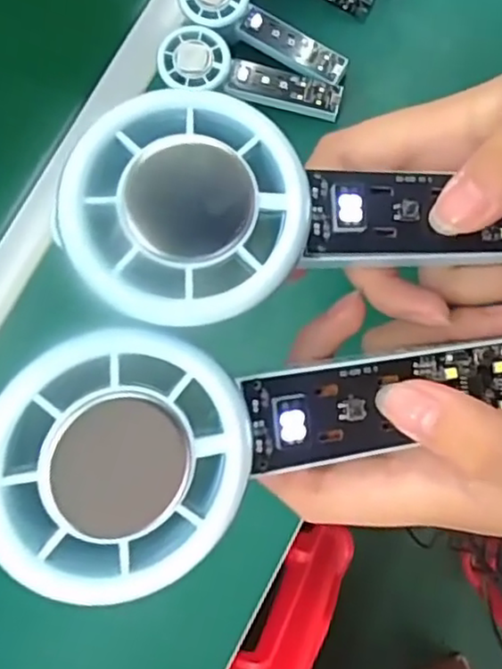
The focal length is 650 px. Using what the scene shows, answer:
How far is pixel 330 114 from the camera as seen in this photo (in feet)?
1.717

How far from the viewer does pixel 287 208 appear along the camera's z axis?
6.36 inches

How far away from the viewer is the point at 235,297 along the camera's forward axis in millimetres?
160

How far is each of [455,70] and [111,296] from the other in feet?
1.641

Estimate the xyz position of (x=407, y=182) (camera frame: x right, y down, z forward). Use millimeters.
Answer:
(45, -44, 179)

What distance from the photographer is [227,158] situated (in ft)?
0.516

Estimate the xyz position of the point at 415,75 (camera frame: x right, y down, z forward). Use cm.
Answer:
(14.8, -23.5, 54.5)

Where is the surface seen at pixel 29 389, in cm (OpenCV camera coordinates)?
(-4.7, 1.0, 16.1)

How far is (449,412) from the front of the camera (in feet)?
0.571

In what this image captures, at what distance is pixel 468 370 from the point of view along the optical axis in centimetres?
19.1

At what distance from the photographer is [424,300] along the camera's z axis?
199 millimetres

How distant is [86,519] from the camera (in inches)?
6.28

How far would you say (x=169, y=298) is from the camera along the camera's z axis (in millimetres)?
158
